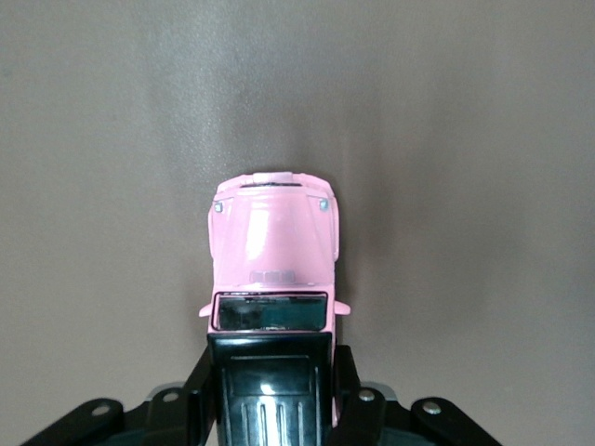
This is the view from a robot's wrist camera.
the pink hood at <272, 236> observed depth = 126 mm
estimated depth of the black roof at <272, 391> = 121 mm
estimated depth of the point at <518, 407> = 179 mm
